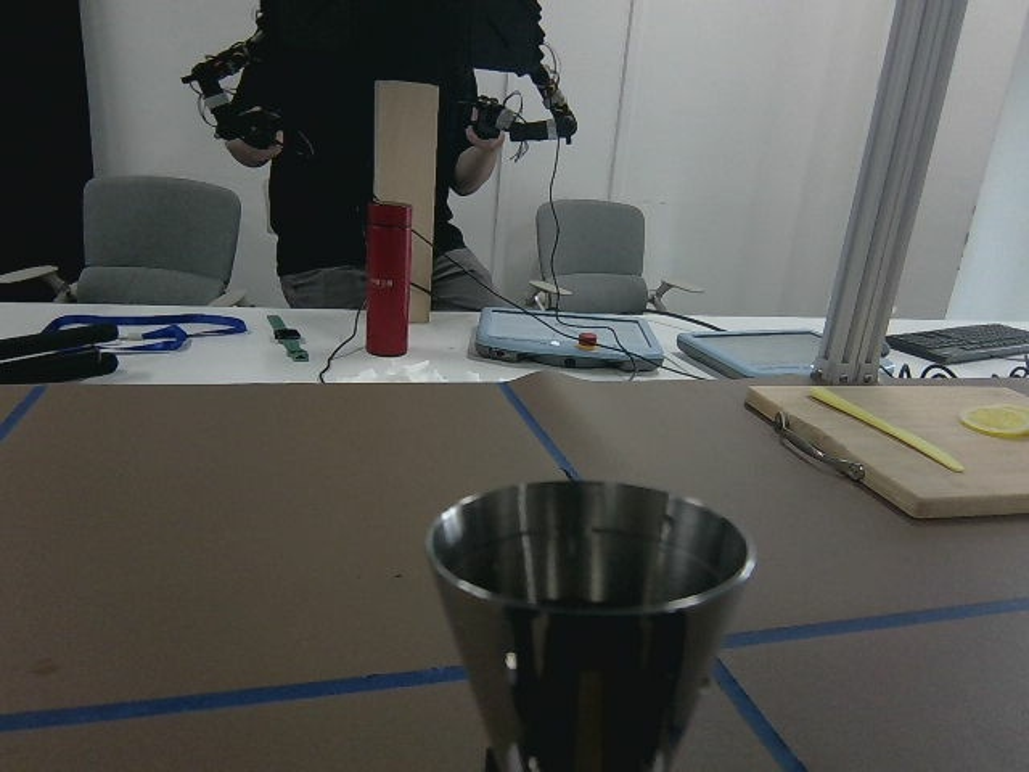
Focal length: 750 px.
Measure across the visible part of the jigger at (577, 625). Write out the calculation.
Real span ≈ 6.7 cm
Edge pixels: (450, 625), (725, 625)
Span in pixels = 725 - 450 = 275 px
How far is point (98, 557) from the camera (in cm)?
41.0
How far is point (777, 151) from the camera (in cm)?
287.5
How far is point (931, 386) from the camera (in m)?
0.799
